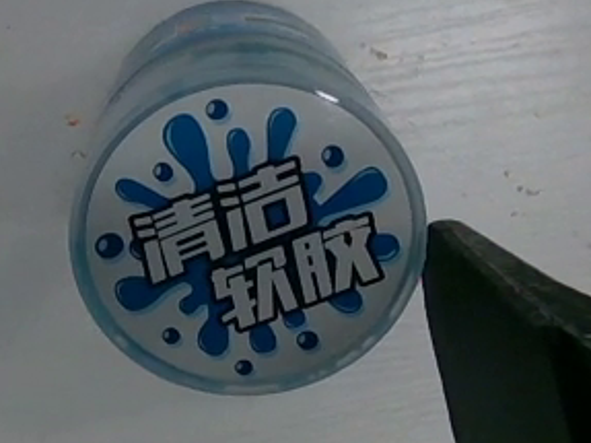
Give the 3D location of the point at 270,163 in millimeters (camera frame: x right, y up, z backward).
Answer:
(-4, 10, -139)

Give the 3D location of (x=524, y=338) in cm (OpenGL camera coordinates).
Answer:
(2.7, -1.4, -10.1)

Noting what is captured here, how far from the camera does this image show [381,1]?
197 millimetres

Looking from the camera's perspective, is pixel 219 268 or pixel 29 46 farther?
pixel 29 46

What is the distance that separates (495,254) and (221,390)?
0.061 metres

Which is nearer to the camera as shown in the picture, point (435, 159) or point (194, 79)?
point (194, 79)

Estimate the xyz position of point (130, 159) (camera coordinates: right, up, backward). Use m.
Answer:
(-0.028, 0.011, -0.136)

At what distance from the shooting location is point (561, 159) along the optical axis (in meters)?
0.220

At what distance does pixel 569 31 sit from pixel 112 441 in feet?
0.565

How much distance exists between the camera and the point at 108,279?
0.474ft

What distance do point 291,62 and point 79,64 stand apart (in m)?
0.075

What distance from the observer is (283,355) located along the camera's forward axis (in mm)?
155

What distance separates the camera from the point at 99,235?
141 mm

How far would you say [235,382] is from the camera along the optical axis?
0.156 meters

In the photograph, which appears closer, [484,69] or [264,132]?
[264,132]

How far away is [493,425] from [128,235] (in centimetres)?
6.7

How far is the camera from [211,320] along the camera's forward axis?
150mm

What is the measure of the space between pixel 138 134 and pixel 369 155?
1.56 inches

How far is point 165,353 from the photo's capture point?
152 mm

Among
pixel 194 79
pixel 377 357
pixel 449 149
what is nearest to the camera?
pixel 194 79

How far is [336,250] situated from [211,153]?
0.029m

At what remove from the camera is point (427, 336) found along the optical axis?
0.786 ft

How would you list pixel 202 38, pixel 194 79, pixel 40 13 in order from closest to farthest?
pixel 194 79, pixel 202 38, pixel 40 13
